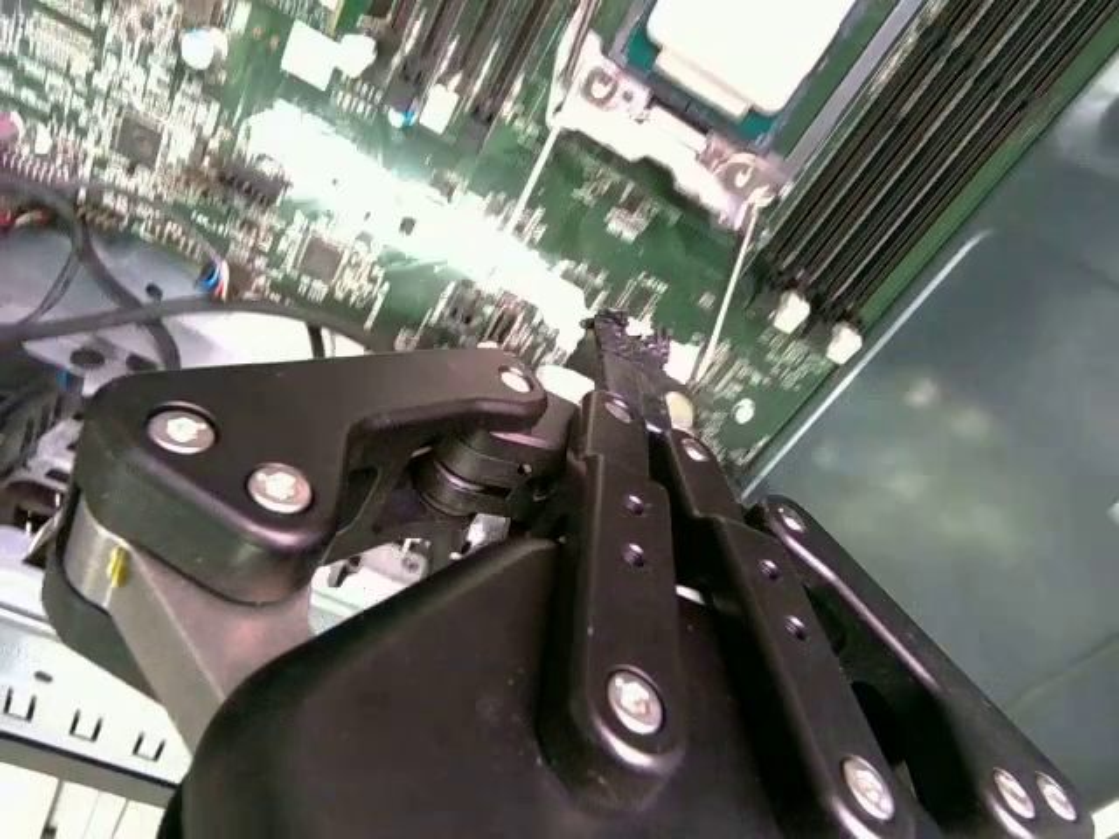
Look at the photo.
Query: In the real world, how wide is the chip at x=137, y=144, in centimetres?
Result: 1.2cm
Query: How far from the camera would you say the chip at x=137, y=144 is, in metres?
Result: The camera is 0.198m from the chip at x=137, y=144.
